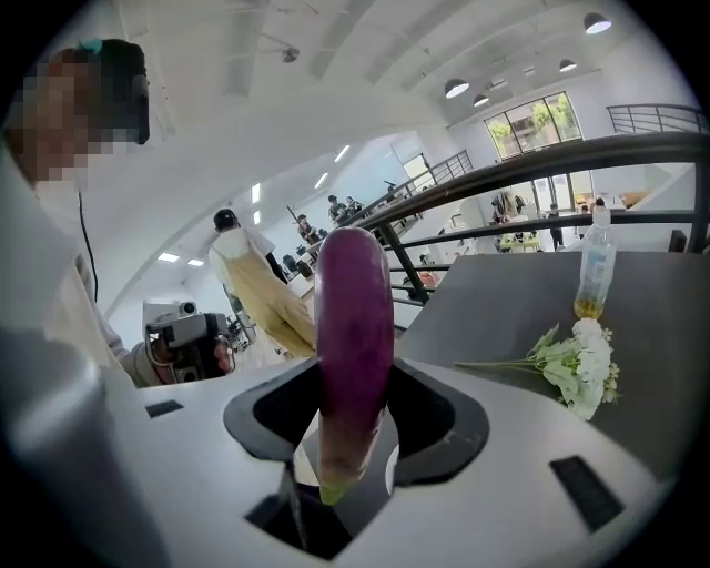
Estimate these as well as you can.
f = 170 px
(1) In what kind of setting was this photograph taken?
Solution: It was taken on an upper level of a large, bright indoor space with white walls and dark railings.
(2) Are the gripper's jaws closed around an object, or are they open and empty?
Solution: Closed around an object
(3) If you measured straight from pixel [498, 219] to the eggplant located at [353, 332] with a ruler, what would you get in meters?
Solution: 8.00 m
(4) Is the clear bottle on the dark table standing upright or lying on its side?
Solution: The clear bottle is standing upright.
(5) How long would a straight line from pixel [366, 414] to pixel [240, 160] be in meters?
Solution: 2.67 m
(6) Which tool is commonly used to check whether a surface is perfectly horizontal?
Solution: A spirit level
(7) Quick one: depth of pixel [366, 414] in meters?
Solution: 0.08 m
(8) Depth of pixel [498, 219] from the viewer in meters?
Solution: 5.19 m
